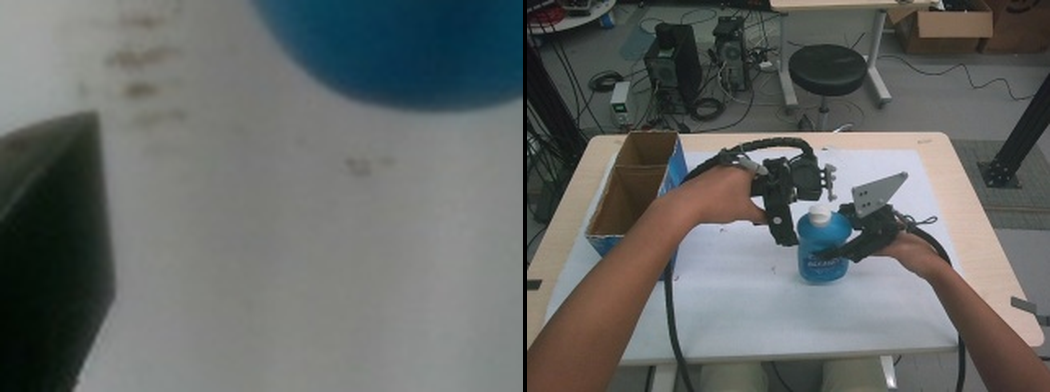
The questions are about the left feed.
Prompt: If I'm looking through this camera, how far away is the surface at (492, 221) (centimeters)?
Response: Depth: 28.7 cm.

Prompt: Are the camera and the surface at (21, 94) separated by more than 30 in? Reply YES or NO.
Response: NO

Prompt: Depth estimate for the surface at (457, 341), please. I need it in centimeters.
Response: Its depth is about 29.8 cm.

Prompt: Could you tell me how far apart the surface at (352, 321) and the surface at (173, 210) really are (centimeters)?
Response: They're about 7.4 cm apart.

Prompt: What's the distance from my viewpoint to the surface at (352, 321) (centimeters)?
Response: That's 30.4 cm.

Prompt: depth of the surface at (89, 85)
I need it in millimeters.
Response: Close to 306 mm.

